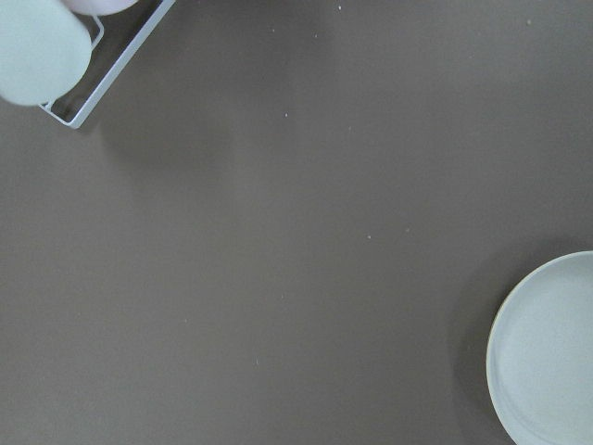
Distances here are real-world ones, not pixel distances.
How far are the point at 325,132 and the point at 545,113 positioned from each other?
0.209 metres

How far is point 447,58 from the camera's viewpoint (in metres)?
0.402

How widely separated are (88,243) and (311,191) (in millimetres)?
204

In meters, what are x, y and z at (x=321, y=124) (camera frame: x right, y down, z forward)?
(0.022, -0.092, 0.395)

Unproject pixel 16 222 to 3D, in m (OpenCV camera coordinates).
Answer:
(-0.248, -0.003, 0.379)

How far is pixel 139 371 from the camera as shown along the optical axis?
381 millimetres

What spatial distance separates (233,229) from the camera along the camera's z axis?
1.275 ft

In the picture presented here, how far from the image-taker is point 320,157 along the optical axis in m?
0.394

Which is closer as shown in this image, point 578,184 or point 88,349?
point 88,349

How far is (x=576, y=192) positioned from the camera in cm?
40.6

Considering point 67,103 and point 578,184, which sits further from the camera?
point 578,184

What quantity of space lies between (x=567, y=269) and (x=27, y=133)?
49.8cm

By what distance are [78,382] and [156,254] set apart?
0.428 ft

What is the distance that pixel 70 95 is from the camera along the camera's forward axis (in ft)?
1.248

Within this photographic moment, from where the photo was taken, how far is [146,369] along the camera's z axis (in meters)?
0.381

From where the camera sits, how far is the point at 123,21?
38.4 cm

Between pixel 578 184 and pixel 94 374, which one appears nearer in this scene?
pixel 94 374

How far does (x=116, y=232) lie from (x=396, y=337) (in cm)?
26.9

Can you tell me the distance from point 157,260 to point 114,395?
124 mm

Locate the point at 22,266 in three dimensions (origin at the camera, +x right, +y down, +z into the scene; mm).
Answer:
(-241, 37, 378)

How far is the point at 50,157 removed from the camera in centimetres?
38.2
